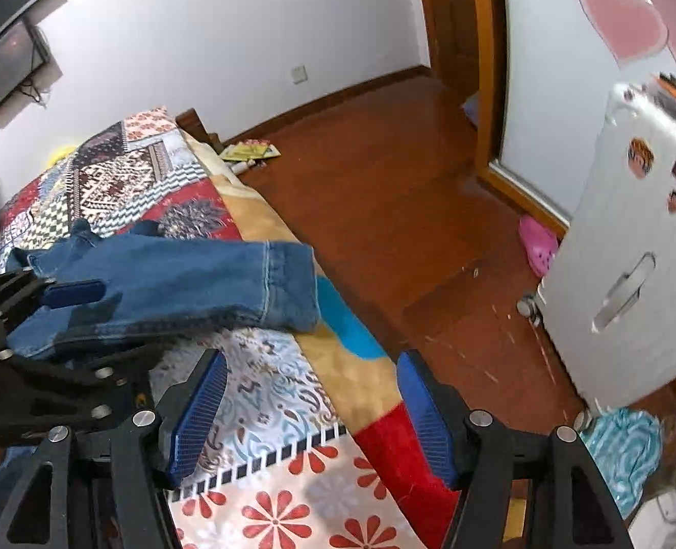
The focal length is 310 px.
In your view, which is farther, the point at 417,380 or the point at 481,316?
the point at 481,316

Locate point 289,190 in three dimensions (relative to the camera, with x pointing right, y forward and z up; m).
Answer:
(-0.192, 1.229, 0.343)

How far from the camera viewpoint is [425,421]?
0.284ft

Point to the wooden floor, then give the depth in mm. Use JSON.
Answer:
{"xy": [395, 205], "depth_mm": 1062}

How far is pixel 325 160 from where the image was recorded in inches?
51.42

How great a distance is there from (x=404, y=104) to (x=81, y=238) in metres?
1.661

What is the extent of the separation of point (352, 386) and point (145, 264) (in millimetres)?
212

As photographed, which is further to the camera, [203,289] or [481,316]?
[481,316]

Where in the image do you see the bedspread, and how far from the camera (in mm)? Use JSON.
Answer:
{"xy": [298, 512], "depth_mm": 141}

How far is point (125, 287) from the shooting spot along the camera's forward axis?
0.229 metres

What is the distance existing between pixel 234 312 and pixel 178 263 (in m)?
0.080

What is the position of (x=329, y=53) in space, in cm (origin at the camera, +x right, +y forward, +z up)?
(-1.5, 143.6, 122.6)

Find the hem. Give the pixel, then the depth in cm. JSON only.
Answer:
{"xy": [288, 282], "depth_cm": 25.3}

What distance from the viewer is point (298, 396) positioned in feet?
0.655

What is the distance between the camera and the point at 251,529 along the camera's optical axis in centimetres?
13.2

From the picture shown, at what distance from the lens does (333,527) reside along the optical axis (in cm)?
13.5

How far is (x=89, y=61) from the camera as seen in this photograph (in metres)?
0.807

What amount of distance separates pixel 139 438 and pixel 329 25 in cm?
186.6

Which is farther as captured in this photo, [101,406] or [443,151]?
[443,151]

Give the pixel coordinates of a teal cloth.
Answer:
(625, 450)

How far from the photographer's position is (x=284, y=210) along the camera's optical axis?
1.156 meters
